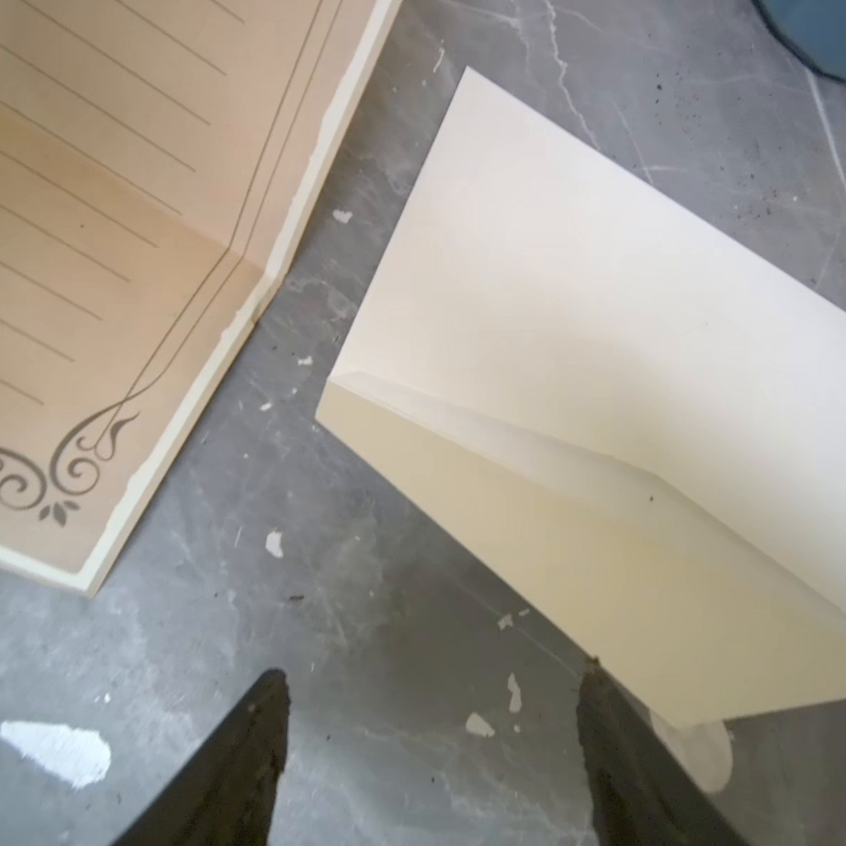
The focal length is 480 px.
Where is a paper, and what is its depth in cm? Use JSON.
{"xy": [638, 415], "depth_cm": 16.8}
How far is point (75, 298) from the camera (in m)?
0.13
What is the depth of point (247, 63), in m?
0.13
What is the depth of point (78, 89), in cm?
13.1
